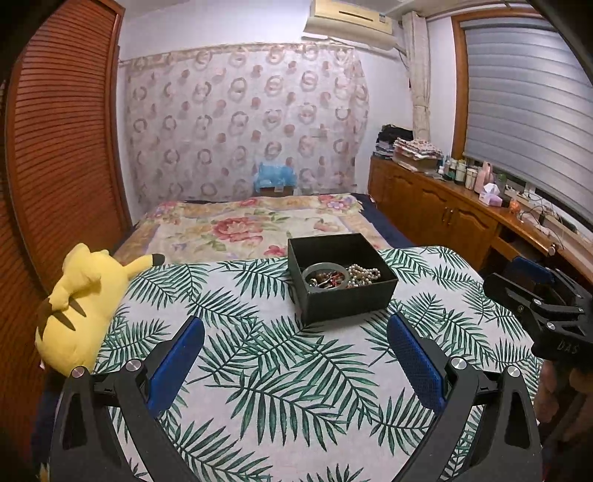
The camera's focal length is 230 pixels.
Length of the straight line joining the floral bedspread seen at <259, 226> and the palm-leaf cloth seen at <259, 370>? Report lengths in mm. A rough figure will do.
991
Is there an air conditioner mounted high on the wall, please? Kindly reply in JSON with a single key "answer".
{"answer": "yes"}
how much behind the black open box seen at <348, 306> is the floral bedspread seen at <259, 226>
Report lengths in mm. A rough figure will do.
886
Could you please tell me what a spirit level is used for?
A spirit level is used to check whether a surface is perfectly horizontal or vertical.
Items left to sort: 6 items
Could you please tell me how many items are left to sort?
There are 6 items left to sort.
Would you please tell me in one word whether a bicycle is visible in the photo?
No
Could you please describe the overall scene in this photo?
The photo shows a bedroom with a surface in front covered in a leaf-patterned cloth, and an open box of jewelry-like items sitting on it. A yellow plush toy rests at the left, and a bed with flowery bedding lies behind. Wooden cabinets run along the right under a window with a closed blind, and dark gripper jaws with blue pads reach in from the bottom.
